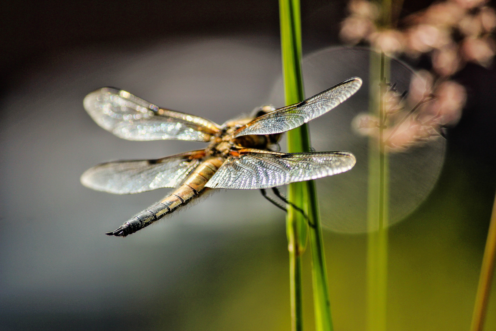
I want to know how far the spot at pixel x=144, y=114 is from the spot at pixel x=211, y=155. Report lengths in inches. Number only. 1
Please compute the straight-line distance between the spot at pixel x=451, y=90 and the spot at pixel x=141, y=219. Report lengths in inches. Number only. 3
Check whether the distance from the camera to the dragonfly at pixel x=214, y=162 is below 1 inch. No
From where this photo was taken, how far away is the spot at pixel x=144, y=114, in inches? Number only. 4
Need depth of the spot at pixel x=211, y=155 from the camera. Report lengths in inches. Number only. 3
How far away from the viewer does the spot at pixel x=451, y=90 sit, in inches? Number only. 3
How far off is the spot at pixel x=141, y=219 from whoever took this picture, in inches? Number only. 3
